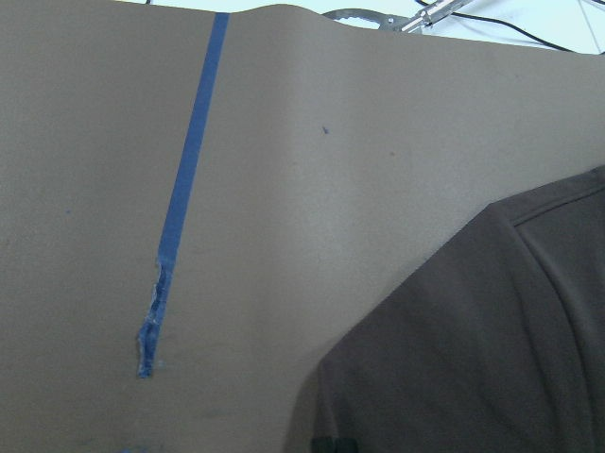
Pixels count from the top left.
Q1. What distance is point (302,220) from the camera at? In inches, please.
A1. Somewhere near 9.6 in.

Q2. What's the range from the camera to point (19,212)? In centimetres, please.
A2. Estimated at 23.2 cm.

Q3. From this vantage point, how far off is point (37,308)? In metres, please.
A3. Its depth is about 0.209 m.

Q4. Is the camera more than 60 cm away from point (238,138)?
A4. No

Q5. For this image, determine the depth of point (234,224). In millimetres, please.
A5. That's 240 mm.

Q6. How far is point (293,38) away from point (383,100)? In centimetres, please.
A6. About 8.2 cm, straight-line.

